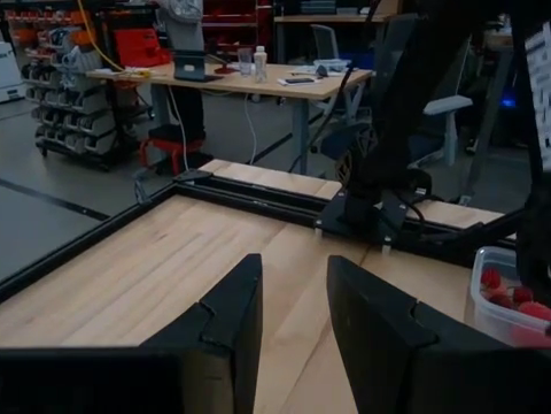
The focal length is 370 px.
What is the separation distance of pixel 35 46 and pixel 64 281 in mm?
3168

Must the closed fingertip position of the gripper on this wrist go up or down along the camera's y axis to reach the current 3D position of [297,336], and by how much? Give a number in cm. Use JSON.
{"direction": "down", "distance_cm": 12.8}

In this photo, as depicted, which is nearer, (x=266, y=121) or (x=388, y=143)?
(x=388, y=143)

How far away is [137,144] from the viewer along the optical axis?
3.18 metres

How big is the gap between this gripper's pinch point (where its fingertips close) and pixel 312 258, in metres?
0.45

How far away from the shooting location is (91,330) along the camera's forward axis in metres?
0.43

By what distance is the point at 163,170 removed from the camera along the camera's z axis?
2.87 m

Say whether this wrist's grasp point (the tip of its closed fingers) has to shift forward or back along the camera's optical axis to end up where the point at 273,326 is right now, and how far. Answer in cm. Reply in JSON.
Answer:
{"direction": "forward", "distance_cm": 32.9}

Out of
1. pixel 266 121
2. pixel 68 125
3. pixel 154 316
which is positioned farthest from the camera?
pixel 266 121

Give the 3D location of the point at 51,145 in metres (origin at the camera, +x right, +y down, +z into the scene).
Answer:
(-1.992, -0.545, 3.201)

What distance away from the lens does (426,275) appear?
518 mm

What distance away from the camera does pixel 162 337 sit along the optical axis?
2.41 inches

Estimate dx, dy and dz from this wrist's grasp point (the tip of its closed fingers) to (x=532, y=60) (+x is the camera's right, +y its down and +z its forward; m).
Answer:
(0.163, -0.116, 0.140)

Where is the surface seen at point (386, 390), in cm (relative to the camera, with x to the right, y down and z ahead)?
(2.0, 3.3, 6.8)

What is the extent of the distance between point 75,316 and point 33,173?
317.9 centimetres

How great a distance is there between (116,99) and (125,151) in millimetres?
433

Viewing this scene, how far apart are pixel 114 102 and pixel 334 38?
74.99 inches

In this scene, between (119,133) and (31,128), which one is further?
(31,128)

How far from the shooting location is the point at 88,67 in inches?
102.60

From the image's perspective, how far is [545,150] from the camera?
0.25 meters

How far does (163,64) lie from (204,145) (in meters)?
0.79

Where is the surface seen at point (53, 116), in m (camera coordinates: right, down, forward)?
(-1.896, -0.769, 3.078)

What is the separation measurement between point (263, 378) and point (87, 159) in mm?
3196

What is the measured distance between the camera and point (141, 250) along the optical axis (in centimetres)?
57.7

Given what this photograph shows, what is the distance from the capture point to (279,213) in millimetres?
650

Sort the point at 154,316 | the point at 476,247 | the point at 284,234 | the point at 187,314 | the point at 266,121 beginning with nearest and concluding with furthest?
the point at 187,314 → the point at 154,316 → the point at 476,247 → the point at 284,234 → the point at 266,121

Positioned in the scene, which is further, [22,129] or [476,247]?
[22,129]
